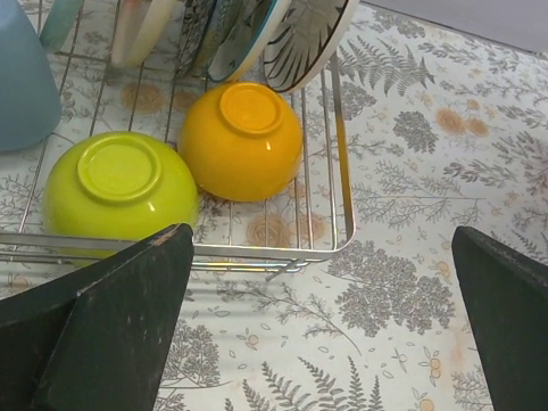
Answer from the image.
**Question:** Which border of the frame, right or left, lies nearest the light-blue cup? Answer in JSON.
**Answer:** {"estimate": "left"}

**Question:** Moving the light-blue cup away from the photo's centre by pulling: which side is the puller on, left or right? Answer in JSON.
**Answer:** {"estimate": "left"}

